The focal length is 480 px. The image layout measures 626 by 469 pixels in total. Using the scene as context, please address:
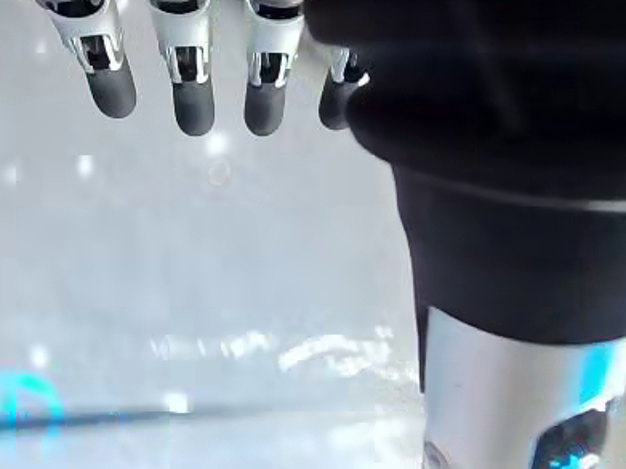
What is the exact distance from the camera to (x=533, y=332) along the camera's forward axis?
64 millimetres

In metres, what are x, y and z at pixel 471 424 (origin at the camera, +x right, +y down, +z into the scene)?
(0.025, 0.030, 0.082)

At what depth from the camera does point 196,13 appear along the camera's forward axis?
13.1 centimetres

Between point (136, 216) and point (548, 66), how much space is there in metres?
0.153

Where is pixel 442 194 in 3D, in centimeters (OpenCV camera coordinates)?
(1.7, -0.5, 6.3)

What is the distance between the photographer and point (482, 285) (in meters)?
0.065

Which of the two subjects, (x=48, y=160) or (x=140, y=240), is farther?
(x=140, y=240)

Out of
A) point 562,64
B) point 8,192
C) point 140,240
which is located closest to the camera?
point 562,64

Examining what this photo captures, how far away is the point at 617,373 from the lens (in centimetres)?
7.5

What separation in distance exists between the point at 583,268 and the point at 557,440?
3.8 cm

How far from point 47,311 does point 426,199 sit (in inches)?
5.28

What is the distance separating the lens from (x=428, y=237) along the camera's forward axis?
7.2 centimetres

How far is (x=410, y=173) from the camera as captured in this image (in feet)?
0.218

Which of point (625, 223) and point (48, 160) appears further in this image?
point (48, 160)

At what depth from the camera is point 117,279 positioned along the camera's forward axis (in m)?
0.169

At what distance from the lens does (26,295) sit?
5.78 inches

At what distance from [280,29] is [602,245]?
11.0 centimetres

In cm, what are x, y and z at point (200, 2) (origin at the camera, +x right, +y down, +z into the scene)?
(-3.2, -6.6, 13.1)

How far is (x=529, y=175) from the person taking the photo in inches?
2.05

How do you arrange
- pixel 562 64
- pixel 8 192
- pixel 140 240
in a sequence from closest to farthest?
pixel 562 64, pixel 8 192, pixel 140 240

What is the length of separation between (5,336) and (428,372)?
0.406 ft

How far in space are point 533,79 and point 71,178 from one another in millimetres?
146

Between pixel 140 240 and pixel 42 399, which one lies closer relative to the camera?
pixel 42 399
